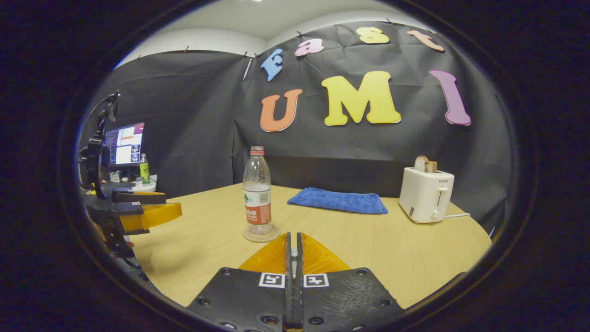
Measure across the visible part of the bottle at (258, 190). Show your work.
Physical size: about 6.0 cm
Endpoints: (243, 191), (270, 190)
Apparent size = sqrt((270 - 243)^2 + (191 - 190)^2) = 27 px
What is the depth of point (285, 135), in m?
0.796
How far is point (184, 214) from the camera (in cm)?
37.1
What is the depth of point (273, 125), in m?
0.846
